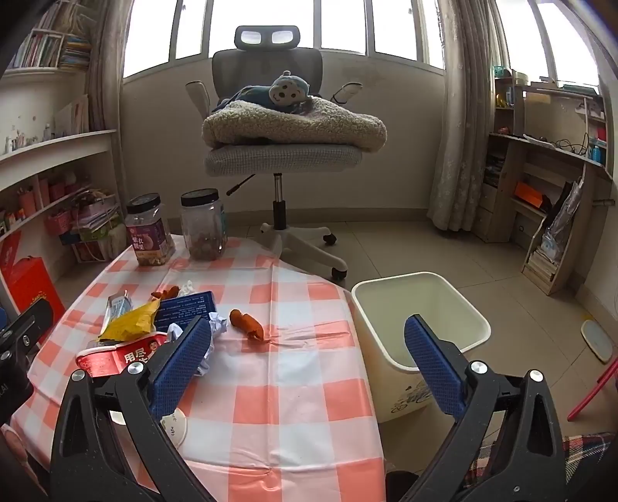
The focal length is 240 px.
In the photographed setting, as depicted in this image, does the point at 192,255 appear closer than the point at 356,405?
No

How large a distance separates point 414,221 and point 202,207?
4.661 feet

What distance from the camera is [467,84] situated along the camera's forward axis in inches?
33.36

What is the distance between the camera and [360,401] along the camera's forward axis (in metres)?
0.244

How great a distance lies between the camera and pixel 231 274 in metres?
0.488

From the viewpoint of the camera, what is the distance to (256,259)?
1.773 ft

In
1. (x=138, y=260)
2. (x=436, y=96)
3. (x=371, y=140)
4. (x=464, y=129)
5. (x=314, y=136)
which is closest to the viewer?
(x=138, y=260)

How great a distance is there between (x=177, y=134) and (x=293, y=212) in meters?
0.869

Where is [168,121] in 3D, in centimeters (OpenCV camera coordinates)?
(-82.5, -77.2, 106.1)

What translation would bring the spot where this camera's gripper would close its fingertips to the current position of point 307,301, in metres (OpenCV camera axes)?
(-0.004, 0.051, 0.286)

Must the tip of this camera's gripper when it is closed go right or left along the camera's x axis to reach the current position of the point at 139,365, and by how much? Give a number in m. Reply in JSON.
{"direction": "left", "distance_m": 0.062}

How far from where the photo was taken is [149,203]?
452mm

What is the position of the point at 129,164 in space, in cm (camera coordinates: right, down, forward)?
(-113.5, -55.6, 110.6)

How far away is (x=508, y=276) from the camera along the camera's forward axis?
90.8 cm

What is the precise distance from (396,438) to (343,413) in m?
0.316

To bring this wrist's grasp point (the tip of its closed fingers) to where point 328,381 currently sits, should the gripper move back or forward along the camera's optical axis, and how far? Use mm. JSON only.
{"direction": "forward", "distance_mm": 143}

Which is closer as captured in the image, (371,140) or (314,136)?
(314,136)

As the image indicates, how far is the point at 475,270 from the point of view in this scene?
3.200 ft

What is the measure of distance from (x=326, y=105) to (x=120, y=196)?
4.348 ft

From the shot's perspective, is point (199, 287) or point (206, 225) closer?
point (199, 287)

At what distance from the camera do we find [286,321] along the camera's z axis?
0.373 meters

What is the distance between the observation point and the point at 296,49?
2.744 ft

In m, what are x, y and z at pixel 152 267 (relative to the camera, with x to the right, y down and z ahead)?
(-0.393, 0.038, 0.504)

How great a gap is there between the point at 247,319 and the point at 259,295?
0.301 ft

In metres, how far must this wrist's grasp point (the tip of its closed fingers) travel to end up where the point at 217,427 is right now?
0.211

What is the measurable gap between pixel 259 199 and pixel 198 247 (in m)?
0.905

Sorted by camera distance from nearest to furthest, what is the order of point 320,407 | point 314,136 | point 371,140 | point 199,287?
1. point 320,407
2. point 199,287
3. point 314,136
4. point 371,140
